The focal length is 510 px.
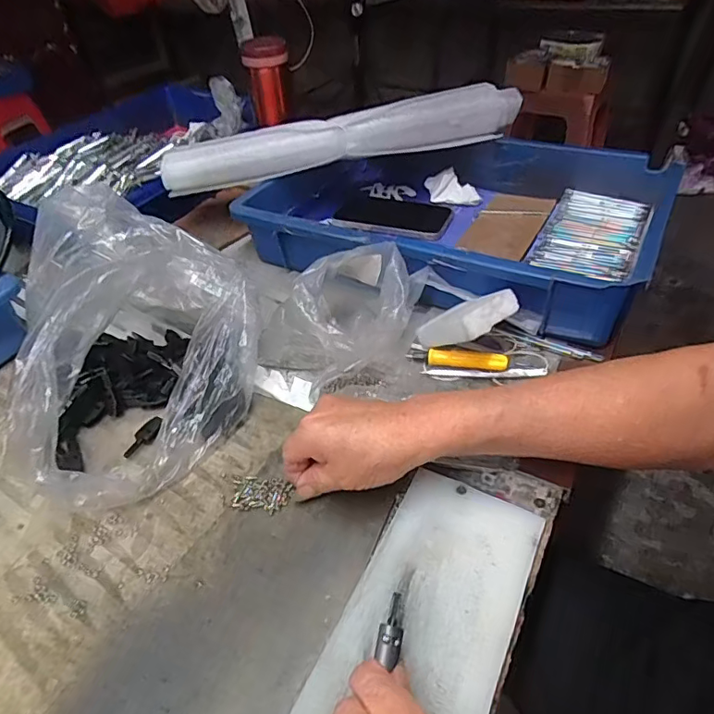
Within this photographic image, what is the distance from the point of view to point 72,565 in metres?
0.35

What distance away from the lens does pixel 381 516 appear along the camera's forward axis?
36.5cm

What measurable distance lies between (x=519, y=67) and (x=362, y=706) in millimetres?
1567

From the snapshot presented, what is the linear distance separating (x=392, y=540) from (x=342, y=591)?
46 mm

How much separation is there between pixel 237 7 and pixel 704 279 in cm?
162.3

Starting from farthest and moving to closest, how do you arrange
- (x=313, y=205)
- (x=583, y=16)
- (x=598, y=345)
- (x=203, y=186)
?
(x=583, y=16), (x=313, y=205), (x=203, y=186), (x=598, y=345)

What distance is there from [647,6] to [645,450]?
5.016 feet

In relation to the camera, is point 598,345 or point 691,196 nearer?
point 598,345

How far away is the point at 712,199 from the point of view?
1.74 meters

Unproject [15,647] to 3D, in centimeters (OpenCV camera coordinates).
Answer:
(-21.0, 17.9, 31.7)

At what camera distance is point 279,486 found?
38.5cm

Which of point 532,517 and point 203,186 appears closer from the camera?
point 532,517

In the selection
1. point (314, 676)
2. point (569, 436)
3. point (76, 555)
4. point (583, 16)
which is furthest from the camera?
point (583, 16)

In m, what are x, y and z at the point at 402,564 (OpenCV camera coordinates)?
(0.029, 0.133, 0.330)

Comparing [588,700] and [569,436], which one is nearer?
[569,436]

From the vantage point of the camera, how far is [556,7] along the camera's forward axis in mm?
1523

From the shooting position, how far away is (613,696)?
1.224ft

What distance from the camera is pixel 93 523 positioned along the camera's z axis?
1.240 feet

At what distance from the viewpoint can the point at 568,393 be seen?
31.7cm

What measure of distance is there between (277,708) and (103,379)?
308mm

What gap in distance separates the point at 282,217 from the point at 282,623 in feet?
1.25

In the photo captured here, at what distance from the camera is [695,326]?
1.38 meters

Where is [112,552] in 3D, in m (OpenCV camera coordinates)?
(-0.171, 0.137, 0.360)
